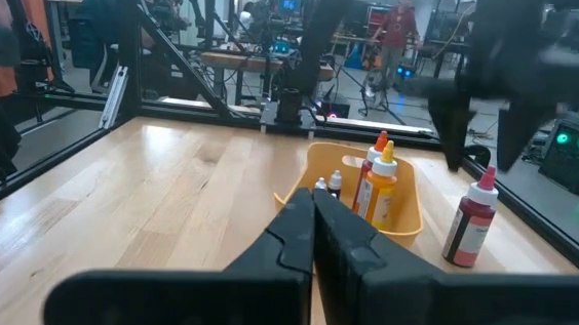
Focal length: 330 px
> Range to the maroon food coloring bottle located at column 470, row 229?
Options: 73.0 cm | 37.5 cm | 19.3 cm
37.5 cm
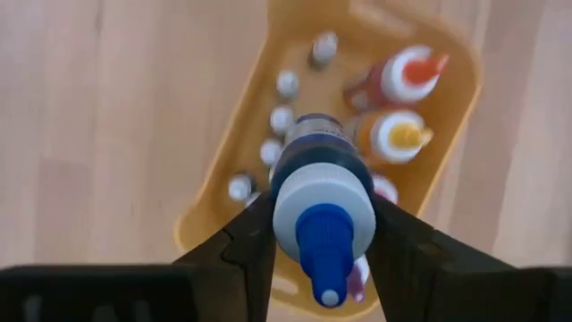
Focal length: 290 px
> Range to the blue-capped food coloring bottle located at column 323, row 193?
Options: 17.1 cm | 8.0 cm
8.0 cm
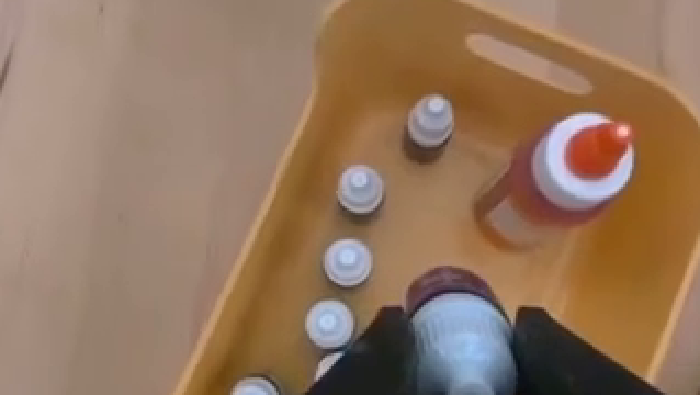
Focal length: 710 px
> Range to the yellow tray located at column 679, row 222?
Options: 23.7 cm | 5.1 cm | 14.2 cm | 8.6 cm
23.7 cm
